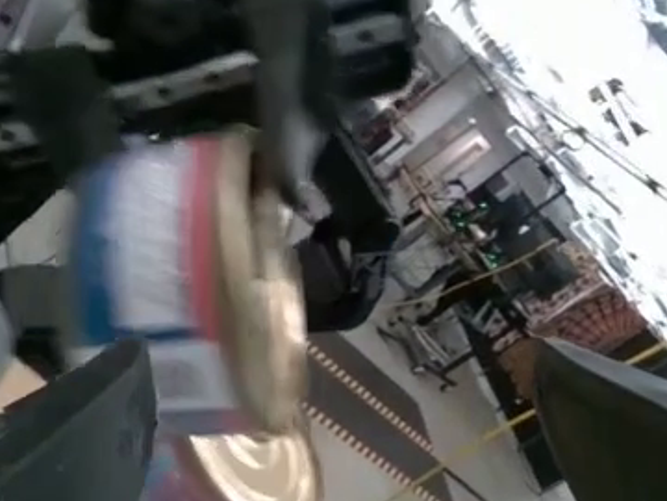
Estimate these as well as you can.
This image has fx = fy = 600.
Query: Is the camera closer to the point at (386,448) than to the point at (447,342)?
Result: yes
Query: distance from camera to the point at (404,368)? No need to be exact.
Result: 4.1 meters
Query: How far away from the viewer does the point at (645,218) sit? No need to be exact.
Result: 4.0 meters
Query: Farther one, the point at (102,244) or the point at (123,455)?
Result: the point at (102,244)
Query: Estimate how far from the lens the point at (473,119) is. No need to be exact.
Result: 4.4 meters
